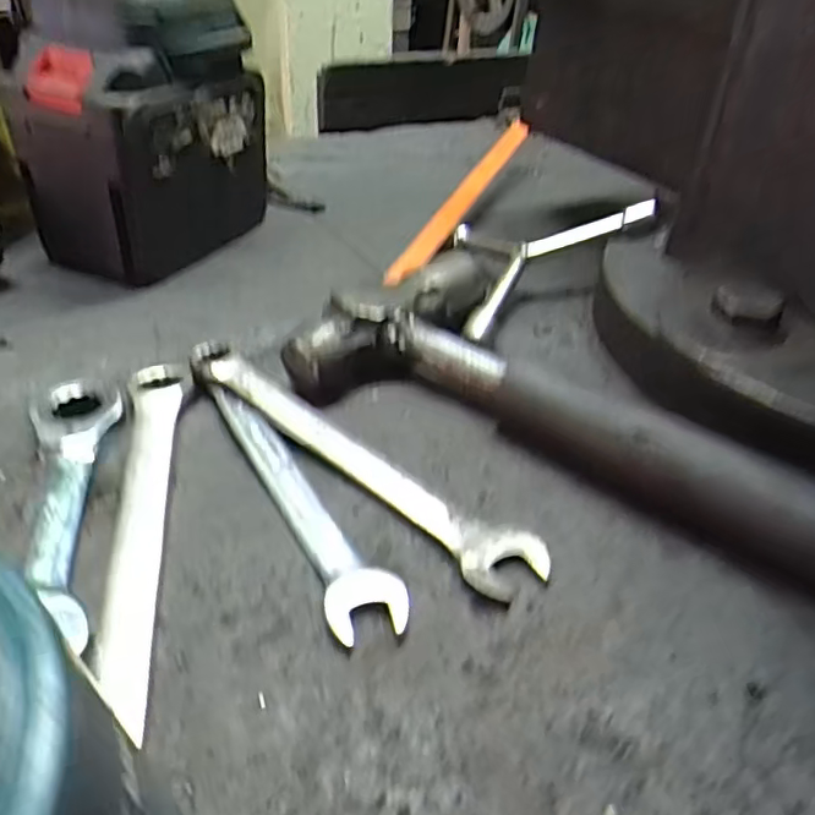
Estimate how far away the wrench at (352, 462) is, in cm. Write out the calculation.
Edges: (191, 361), (547, 581)
Physical size across the line of sight ≈ 14.8 cm
Size in pixels = sqrt((547 - 191)^2 + (581 - 361)^2) = 418 px
Focal length ≈ 720 px
Distance = focal length * physical size / size in pixels = 720 * 14.8 / 418 = 25.5 cm
